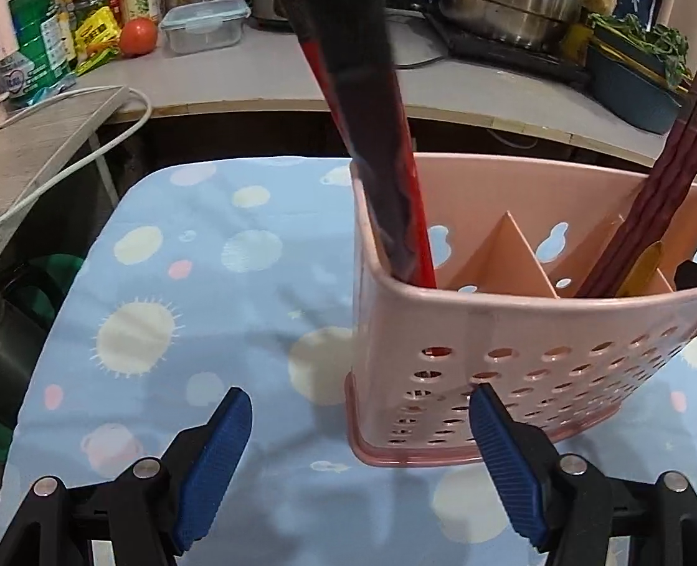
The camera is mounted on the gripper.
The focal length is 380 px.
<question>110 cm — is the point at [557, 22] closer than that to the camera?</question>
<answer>Yes.</answer>
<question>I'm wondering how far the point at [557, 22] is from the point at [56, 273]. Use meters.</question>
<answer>Around 0.90 m.</answer>
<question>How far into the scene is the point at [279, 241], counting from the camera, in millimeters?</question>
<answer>296 mm, roughly.</answer>
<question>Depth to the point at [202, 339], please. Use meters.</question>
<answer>About 0.24 m.</answer>
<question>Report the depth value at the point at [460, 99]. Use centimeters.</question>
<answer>42 cm from the camera.</answer>
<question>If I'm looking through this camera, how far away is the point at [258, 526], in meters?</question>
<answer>It's roughly 0.16 m from the lens.</answer>
